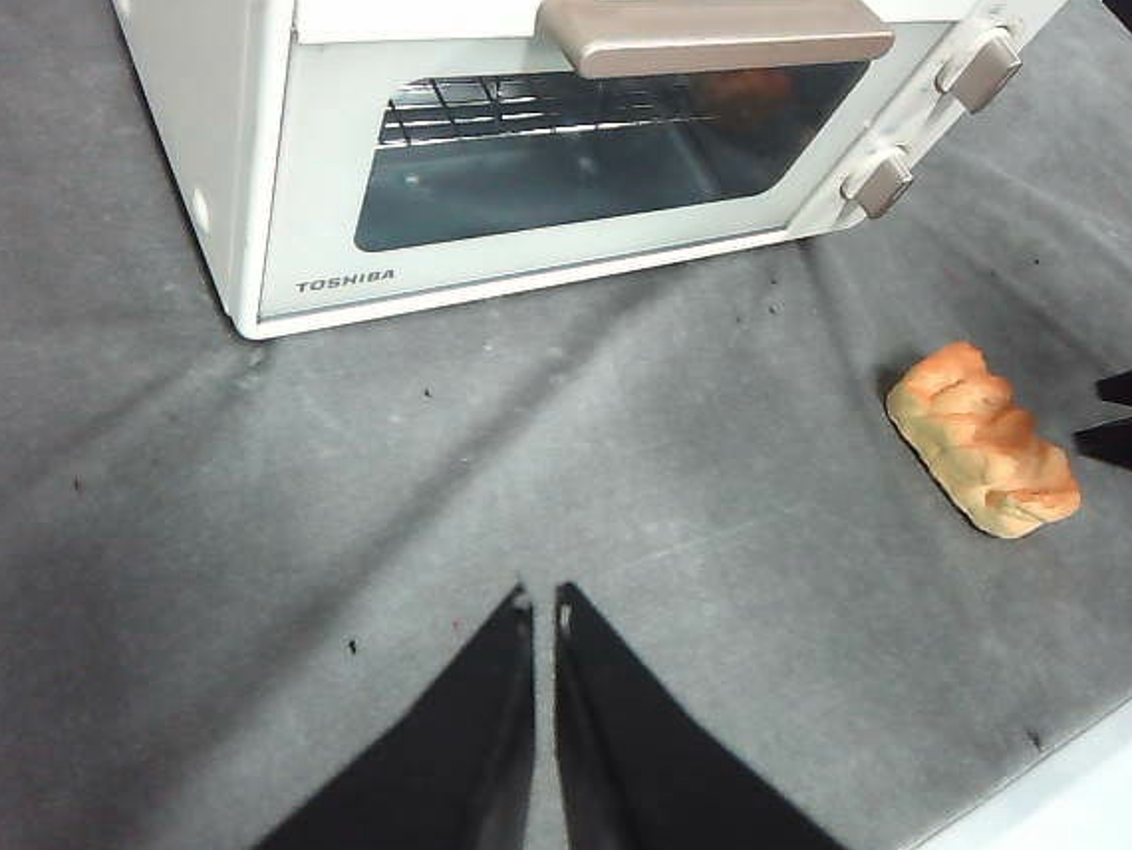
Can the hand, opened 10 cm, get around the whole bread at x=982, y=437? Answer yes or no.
yes
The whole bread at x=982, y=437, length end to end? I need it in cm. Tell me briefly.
The maximum extent of the whole bread at x=982, y=437 is roughly 10.4 cm.
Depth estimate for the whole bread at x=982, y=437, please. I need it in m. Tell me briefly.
The whole bread at x=982, y=437 appears at a camera distance of 0.463 m.
